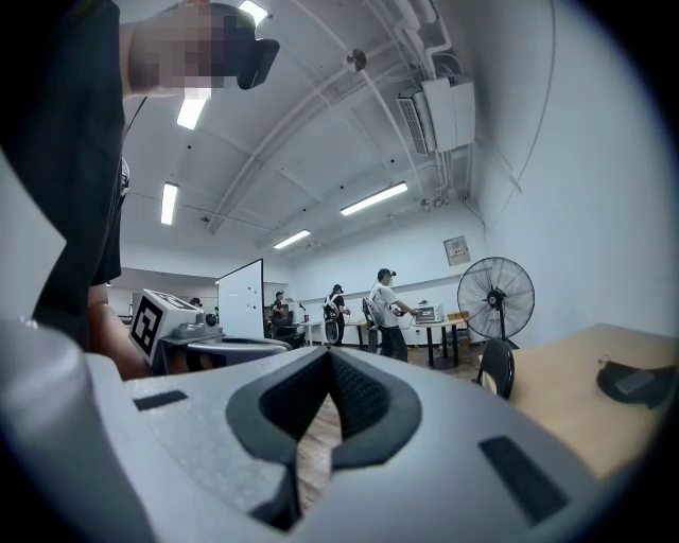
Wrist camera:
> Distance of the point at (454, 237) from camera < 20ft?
yes
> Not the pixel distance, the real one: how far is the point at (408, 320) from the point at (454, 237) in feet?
approximately 7.0ft
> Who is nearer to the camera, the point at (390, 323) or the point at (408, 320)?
the point at (390, 323)
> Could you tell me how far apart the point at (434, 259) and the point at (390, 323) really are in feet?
approximately 6.5ft
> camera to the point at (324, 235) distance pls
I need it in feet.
approximately 15.1ft
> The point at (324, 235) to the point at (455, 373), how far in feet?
approximately 14.1ft
